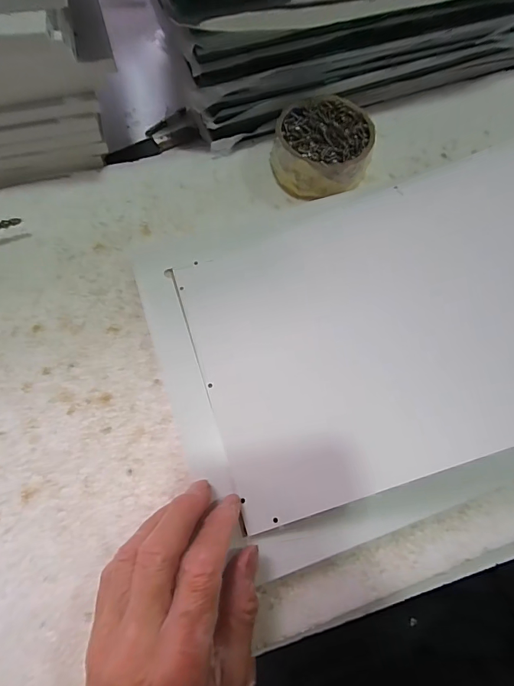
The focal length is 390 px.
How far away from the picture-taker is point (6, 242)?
0.331m

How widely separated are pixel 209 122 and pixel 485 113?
285 millimetres

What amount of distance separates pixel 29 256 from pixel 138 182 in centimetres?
11.4

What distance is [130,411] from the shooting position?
284mm

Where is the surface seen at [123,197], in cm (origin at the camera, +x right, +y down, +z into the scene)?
(-11.9, -13.0, 34.9)

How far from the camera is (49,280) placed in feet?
1.052

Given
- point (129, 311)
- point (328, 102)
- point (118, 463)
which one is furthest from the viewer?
point (328, 102)

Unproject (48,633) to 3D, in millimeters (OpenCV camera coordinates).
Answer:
(-127, 177, 239)

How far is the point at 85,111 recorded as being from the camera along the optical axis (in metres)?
0.320

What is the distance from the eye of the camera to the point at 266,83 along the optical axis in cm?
33.4

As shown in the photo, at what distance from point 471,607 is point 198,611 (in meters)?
0.399

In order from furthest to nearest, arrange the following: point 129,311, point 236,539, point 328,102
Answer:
point 328,102 → point 129,311 → point 236,539

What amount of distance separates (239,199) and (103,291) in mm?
145

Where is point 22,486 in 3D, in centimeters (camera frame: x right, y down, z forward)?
(-15.9, 9.7, 26.5)

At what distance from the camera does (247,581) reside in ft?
0.723

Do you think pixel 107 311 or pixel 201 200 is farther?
pixel 201 200

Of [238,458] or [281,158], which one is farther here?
[281,158]

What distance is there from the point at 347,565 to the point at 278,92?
0.380 metres

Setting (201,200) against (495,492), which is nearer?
(495,492)

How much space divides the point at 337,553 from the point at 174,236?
0.270 m

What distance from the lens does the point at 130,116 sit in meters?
0.409

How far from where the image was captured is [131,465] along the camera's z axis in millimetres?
272

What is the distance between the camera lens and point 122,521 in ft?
0.856
